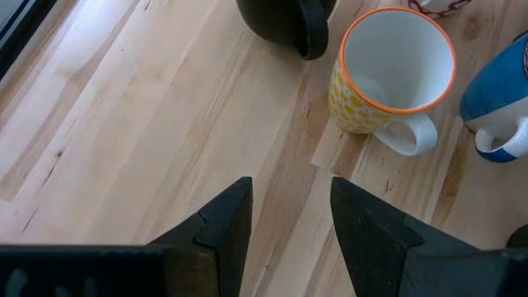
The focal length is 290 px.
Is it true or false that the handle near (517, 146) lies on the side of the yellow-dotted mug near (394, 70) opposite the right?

False.

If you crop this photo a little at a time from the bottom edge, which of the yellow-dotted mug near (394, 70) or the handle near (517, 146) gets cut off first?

The handle.

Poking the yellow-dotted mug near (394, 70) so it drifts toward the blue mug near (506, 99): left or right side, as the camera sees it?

Left.

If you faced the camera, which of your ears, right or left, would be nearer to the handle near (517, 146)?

Left.

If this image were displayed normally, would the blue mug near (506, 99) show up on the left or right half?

Right.

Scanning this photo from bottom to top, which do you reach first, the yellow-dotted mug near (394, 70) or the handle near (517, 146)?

The handle.

